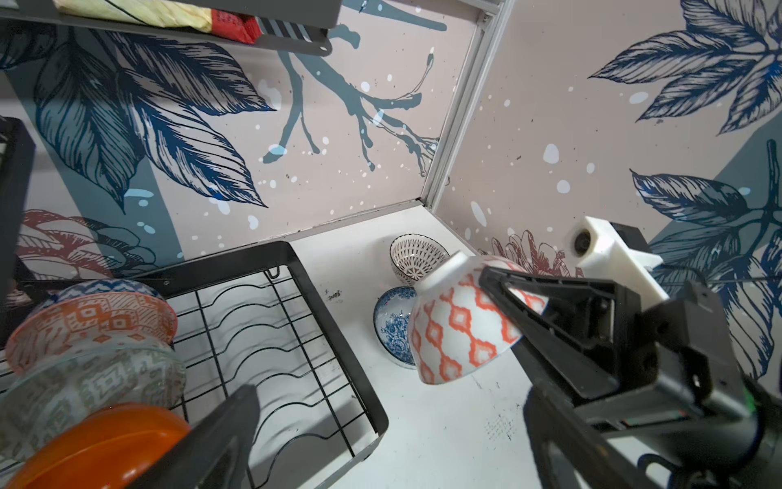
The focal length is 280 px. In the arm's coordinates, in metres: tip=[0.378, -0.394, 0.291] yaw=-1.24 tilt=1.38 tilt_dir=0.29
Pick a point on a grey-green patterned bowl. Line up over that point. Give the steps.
Grey-green patterned bowl: pixel (93, 380)
Spot straight below the gripper: below the image
Error right in the image ≈ -0.241 m
Error up in the image ≈ 0.093 m
Image right, in the arm's axes = (cos(yaw), sin(yaw)) = (cos(-1.24), sin(-1.24)) = (0.325, -0.946)
Image up, in the arm's axes = (-sin(yaw), cos(yaw)) = (0.946, 0.325)
Move = error right × image right + error up × image up = -0.241 × (0.325, -0.946) + 0.093 × (0.946, 0.325) = (0.010, 0.258) m
Goal = tip + move = (0.378, -0.394) + (0.010, 0.258) = (0.388, -0.136) m
Distance to move = √(0.010² + 0.258²) = 0.258 m
Lined up to begin with (within 0.02 m)? 0.258 ≥ 0.02, so no
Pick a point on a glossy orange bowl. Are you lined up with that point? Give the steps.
Glossy orange bowl: pixel (105, 444)
Spot straight below the gripper: below the image
Error right in the image ≈ -0.160 m
Error up in the image ≈ 0.027 m
Image right, in the arm's axes = (cos(yaw), sin(yaw)) = (cos(-1.24), sin(-1.24)) = (0.325, -0.946)
Image up, in the arm's axes = (-sin(yaw), cos(yaw)) = (0.946, 0.325)
Move = error right × image right + error up × image up = -0.160 × (0.325, -0.946) + 0.027 × (0.946, 0.325) = (-0.026, 0.160) m
Goal = tip + move = (0.378, -0.394) + (-0.026, 0.160) = (0.352, -0.234) m
Distance to move = √((-0.026)² + 0.160²) = 0.162 m
Lined up (within 0.02 m)? 0.162 ≥ 0.02, so no
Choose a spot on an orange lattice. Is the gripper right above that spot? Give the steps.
Orange lattice: pixel (461, 326)
Spot straight below the gripper: below the image
Error right in the image ≈ 0.056 m
Error up in the image ≈ 0.060 m
Image right, in the arm's axes = (cos(yaw), sin(yaw)) = (cos(-1.24), sin(-1.24)) = (0.325, -0.946)
Image up, in the arm's axes = (-sin(yaw), cos(yaw)) = (0.946, 0.325)
Move = error right × image right + error up × image up = 0.056 × (0.325, -0.946) + 0.060 × (0.946, 0.325) = (0.075, -0.033) m
Goal = tip + move = (0.378, -0.394) + (0.075, -0.033) = (0.453, -0.427) m
Distance to move = √(0.075² + (-0.033)²) = 0.082 m
Lined up (within 0.02 m)? 0.082 ≥ 0.02, so no
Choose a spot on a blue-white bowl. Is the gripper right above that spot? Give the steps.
Blue-white bowl: pixel (102, 286)
Spot straight below the gripper: below the image
Error right in the image ≈ -0.242 m
Error up in the image ≈ 0.140 m
Image right, in the arm's axes = (cos(yaw), sin(yaw)) = (cos(-1.24), sin(-1.24)) = (0.325, -0.946)
Image up, in the arm's axes = (-sin(yaw), cos(yaw)) = (0.946, 0.325)
Move = error right × image right + error up × image up = -0.242 × (0.325, -0.946) + 0.140 × (0.946, 0.325) = (0.054, 0.274) m
Goal = tip + move = (0.378, -0.394) + (0.054, 0.274) = (0.432, -0.120) m
Distance to move = √(0.054² + 0.274²) = 0.279 m
Lined up (within 0.02 m)? 0.279 ≥ 0.02, so no
